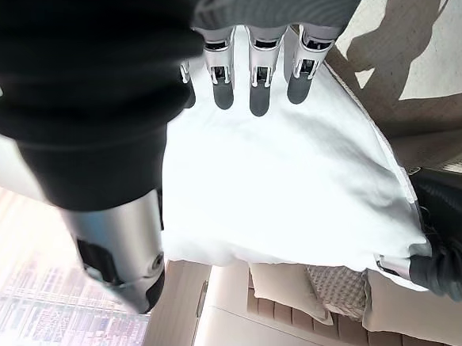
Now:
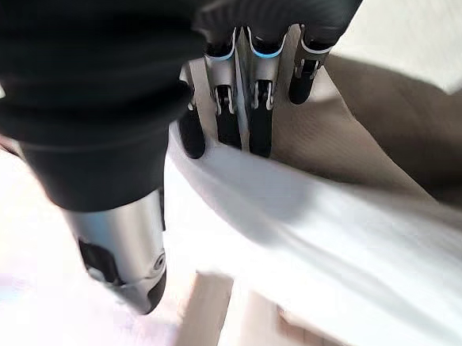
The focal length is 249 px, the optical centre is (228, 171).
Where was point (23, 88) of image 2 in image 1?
on the gripper
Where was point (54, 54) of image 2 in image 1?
on the gripper
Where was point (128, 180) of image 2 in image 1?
on the gripper
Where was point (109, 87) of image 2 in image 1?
on the gripper
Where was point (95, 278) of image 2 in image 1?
on the gripper
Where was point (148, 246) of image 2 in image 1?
on the gripper
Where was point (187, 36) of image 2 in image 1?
on the gripper
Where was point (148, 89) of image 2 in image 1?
on the gripper
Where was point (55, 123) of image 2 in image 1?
on the gripper
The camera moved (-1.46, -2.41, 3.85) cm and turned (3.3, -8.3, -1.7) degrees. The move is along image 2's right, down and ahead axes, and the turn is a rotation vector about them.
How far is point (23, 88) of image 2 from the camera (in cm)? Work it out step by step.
In image 1: it moves with the camera, so can't triangulate
Depth by eye ≈ 5.8 cm
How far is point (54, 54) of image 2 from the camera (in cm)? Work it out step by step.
In image 1: it moves with the camera, so can't triangulate
Depth by eye ≈ 5.4 cm
